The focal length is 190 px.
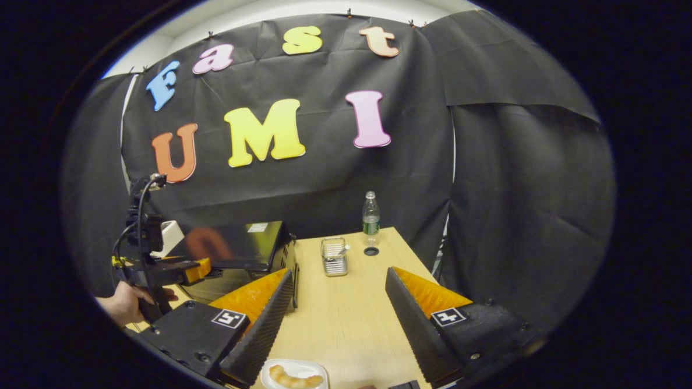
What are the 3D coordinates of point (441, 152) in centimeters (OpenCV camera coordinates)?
(49.2, -24.9, 85.1)

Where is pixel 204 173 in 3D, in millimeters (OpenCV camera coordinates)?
(-638, -114, 659)

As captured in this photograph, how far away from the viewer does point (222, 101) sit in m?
0.615

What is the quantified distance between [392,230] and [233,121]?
88.8cm

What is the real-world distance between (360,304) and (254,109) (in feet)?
3.033

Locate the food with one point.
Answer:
(292, 379)

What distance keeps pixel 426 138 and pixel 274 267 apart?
88.8 centimetres

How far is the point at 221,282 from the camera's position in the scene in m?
0.307

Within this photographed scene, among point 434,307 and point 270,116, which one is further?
point 270,116

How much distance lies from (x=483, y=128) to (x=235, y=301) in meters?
0.969

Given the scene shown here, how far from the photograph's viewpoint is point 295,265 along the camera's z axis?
526 millimetres

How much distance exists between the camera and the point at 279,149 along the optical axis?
758mm

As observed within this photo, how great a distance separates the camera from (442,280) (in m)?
1.009

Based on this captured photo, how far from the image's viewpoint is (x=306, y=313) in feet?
1.242

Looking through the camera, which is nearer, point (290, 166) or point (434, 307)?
point (434, 307)

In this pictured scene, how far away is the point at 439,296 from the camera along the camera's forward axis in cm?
8.8

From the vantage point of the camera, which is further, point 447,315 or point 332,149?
point 332,149

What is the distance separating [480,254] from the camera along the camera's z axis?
699 mm
